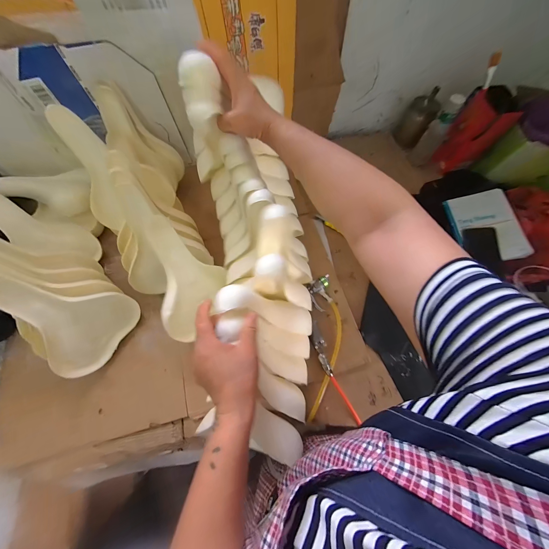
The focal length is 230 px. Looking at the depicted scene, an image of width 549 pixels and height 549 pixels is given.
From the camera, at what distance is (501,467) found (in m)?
0.130

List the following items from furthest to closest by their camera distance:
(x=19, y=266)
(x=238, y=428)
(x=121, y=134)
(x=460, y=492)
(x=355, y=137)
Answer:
(x=355, y=137) > (x=121, y=134) > (x=19, y=266) > (x=238, y=428) > (x=460, y=492)

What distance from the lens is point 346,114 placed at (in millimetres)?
745

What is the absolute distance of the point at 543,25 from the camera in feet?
2.253

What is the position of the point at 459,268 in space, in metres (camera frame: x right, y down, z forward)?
(0.149, -0.005, 0.186)

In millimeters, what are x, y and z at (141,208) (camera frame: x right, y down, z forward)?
(-273, -134, 472)

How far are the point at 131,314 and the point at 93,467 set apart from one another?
13.12 inches

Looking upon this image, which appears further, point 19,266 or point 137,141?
point 137,141

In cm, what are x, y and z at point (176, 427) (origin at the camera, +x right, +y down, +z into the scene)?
(-21.9, 34.0, 51.4)

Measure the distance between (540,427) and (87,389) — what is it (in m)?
0.704

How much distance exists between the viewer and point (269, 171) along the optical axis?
553mm

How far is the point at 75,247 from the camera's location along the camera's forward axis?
55.3 cm

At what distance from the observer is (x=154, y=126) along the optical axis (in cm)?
64.8

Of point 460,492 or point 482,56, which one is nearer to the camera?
point 460,492

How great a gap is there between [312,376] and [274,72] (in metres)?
0.755

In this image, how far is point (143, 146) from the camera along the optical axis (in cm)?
60.5

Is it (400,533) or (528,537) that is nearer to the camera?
(528,537)

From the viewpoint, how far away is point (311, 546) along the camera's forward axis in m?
0.178

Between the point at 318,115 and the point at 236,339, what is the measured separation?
697 mm

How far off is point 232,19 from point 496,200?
77.2cm

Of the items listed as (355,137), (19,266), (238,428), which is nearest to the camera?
(238,428)

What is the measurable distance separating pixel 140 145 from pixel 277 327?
588mm

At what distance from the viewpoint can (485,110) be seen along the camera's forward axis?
1.917 ft
